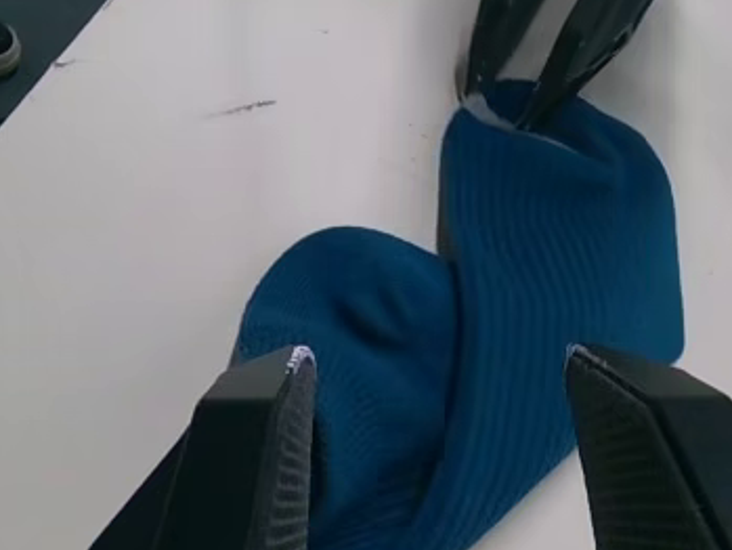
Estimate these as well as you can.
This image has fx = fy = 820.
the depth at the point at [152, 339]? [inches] 6.8
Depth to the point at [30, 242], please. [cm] 16.9
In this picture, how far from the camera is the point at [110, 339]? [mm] 167
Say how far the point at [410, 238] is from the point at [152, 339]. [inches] 2.9
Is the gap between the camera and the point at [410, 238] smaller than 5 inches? no
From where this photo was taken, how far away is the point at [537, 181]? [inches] 8.8
